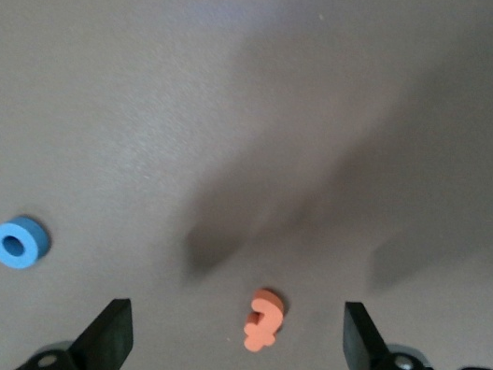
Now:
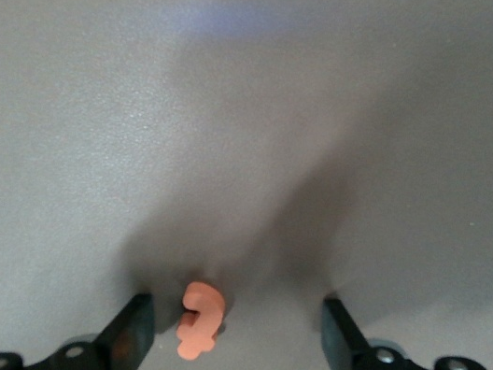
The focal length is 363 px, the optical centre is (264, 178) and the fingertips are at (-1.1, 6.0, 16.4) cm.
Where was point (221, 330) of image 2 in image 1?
[280, 329]
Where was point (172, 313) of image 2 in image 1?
[240, 313]
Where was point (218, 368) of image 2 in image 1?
[276, 359]
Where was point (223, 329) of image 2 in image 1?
[282, 328]
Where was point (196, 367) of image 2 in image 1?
[260, 358]
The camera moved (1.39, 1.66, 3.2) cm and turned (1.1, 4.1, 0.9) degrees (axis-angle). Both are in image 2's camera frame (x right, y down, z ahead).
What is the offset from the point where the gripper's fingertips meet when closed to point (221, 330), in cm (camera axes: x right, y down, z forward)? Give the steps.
In image 1: (280, 329)
Lens distortion: small
With the camera's turn undone = (280, 329) rotated by (-1.1, -4.1, -0.9) degrees = (256, 337)
Disparity in x = 256 - 221 = 35 px
Pixels from centre = 256 - 264 = -8 px
Depth = (focal length * move right - pixels from centre * move ahead) / disparity = (363 * 1.39 - (-8) * 3.2) / 35 = (504.57 - (-25.6)) / 35 = 530.17 / 35 = 15.1 cm
Right of the camera = (x - centre x) * depth / focal length = (221 - 264) * 15.1 / 363 = -1.8 cm
Down from the camera = (y - centre y) * depth / focal length = (330 - 178) * 15.1 / 363 = 6.3 cm
From the fingertips = (right, down, depth) - fingertips = (-1.8, 6.3, 15.1) - (-1.1, 6.0, 16.4) = (-0.7, 0.3, -1.3) cm
Between the fingers? yes
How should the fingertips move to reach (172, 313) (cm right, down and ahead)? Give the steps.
In image 1: (240, 313)
Lens distortion: small
With the camera's turn undone = (240, 313) rotated by (-1.1, -4.1, -0.9) degrees = (216, 323)
Disparity in x = 216 - 172 = 44 px
Pixels from centre = 216 - 264 = -48 px
Depth = (focal length * move right - pixels from centre * move ahead) / disparity = (363 * 1.39 - (-48) * 3.2) / 44 = (504.57 - (-153.6)) / 44 = 658.17 / 44 = 15.0 cm
Right of the camera = (x - centre x) * depth / focal length = (172 - 264) * 15.0 / 363 = -3.8 cm
Down from the camera = (y - centre y) * depth / focal length = (313 - 178) * 15.0 / 363 = 5.6 cm
From the fingertips = (right, down, depth) - fingertips = (-3.8, 5.6, 15.0) - (-1.1, 6.0, 16.4) = (-2.7, -0.4, -1.4) cm
Between the fingers? maybe
